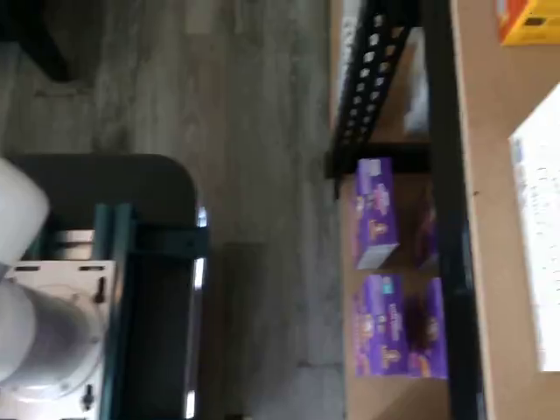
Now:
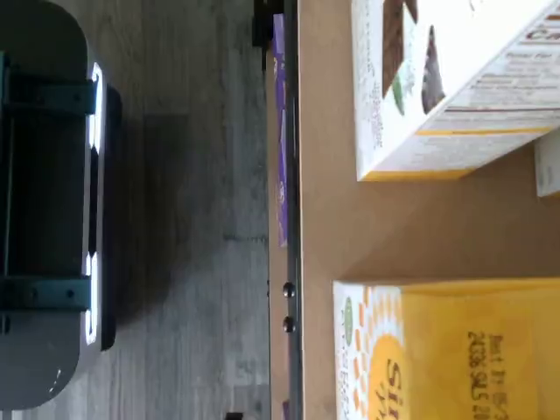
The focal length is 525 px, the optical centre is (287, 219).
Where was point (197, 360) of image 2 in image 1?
out of view
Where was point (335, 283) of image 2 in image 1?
out of view
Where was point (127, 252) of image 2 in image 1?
[202, 379]
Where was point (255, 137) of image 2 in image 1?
[327, 264]
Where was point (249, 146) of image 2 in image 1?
[322, 273]
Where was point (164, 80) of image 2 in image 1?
[243, 210]
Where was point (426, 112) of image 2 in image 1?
out of view
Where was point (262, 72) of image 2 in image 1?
[334, 201]
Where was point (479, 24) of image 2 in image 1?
out of view
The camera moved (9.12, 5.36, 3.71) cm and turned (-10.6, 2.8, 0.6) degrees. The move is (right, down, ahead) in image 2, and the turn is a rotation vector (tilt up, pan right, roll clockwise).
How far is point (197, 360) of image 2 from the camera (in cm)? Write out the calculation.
Same point in image 1: out of view, so can't triangulate
Estimated depth ≈ 96.5 cm
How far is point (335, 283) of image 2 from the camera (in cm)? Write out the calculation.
Same point in image 1: out of view, so can't triangulate
Estimated depth ≈ 25.4 cm
